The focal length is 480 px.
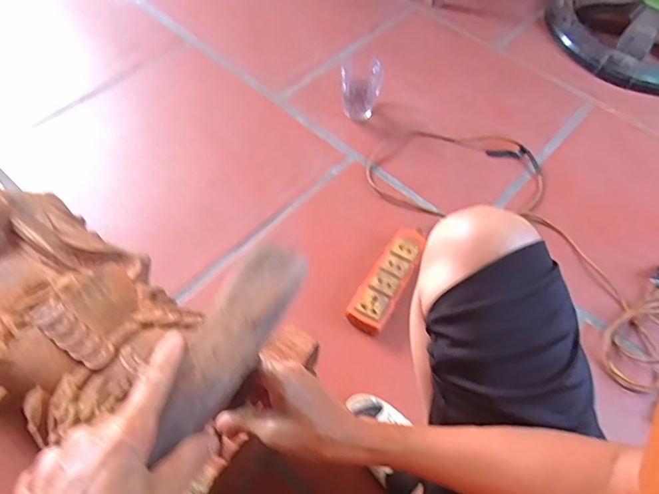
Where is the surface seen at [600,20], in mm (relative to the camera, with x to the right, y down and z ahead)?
(718, -598, 1264)

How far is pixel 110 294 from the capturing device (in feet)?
1.97

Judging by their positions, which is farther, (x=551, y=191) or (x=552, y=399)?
(x=551, y=191)

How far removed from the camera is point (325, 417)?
0.40 m

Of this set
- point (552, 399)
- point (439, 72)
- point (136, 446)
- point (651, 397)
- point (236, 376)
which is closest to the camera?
point (136, 446)

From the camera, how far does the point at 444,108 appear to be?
1.06 metres

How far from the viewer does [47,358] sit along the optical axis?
1.776 feet

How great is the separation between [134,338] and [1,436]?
0.29 m

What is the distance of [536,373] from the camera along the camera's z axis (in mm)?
409

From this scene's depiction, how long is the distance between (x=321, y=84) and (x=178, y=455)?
3.104 feet

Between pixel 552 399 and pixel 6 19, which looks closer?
pixel 552 399

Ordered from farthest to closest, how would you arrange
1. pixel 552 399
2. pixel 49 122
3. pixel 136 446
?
pixel 49 122 > pixel 552 399 > pixel 136 446

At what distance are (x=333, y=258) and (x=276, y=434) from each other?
1.674ft

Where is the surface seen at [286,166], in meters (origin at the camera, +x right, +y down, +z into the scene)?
(-0.087, -0.164, 0.968)

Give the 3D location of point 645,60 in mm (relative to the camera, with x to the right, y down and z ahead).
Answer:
(742, -439, 1123)

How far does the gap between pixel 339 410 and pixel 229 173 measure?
64.2 centimetres

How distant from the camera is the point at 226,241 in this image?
2.861 ft

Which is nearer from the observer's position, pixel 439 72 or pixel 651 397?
pixel 651 397

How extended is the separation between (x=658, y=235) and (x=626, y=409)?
377 mm

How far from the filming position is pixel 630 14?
1211mm

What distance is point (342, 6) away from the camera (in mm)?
1280

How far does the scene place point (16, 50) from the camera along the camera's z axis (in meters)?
1.19

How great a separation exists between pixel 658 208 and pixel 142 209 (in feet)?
3.36
